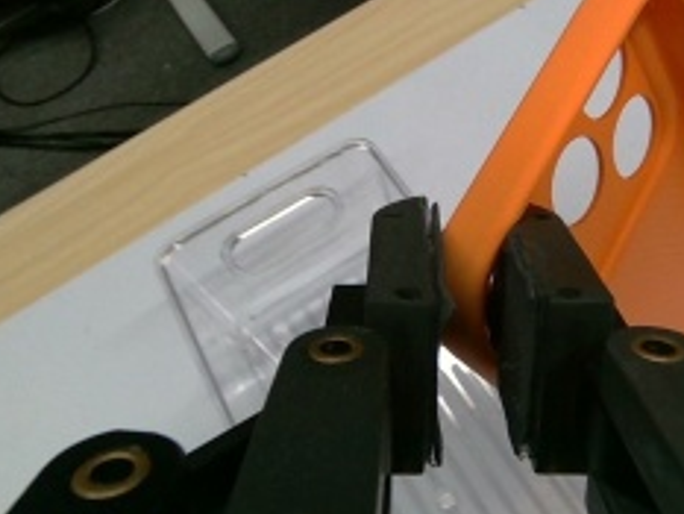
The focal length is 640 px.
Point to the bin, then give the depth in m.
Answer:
(277, 239), 0.339 m

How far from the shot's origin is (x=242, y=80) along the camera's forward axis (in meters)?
0.441

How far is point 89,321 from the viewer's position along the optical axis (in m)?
0.346

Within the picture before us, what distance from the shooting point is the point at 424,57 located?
16.11 inches

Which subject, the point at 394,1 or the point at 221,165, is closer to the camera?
the point at 221,165

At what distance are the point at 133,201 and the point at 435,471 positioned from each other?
25.3 centimetres

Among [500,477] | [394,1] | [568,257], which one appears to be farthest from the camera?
[394,1]

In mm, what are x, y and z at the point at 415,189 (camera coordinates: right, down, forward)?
(40, -36, 336)

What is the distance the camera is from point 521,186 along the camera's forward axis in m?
0.099

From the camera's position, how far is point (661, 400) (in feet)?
0.200

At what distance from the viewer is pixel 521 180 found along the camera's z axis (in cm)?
9.9

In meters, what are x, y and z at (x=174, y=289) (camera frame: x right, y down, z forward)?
(-0.085, 0.017, 0.342)

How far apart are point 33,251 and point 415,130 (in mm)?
240

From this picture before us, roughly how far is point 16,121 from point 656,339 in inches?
63.22

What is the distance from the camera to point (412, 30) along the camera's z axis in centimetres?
42.5

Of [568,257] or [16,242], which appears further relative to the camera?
[16,242]

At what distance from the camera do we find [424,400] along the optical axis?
82 millimetres

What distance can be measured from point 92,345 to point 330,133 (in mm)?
168
